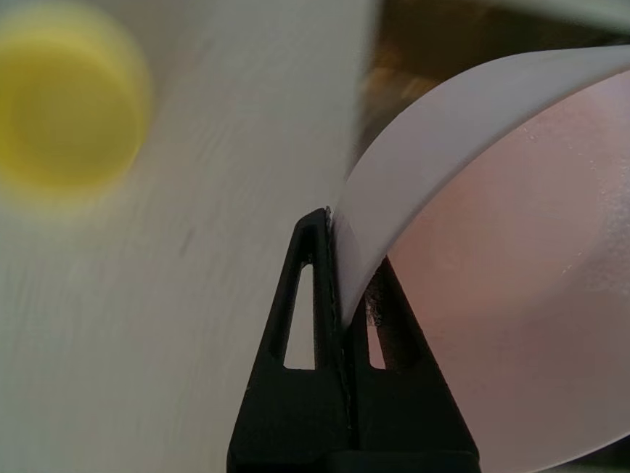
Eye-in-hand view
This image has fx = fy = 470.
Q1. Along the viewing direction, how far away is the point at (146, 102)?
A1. 35.7 cm.

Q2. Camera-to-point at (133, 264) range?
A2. 35.0 cm.

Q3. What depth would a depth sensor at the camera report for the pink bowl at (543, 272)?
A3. 17.4 cm.

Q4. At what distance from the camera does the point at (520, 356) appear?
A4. 17.2 cm.

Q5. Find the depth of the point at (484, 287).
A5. 17.6 cm.

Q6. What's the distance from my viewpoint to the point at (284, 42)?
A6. 38.5 cm.

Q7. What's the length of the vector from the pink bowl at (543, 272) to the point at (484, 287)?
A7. 2.1 cm.

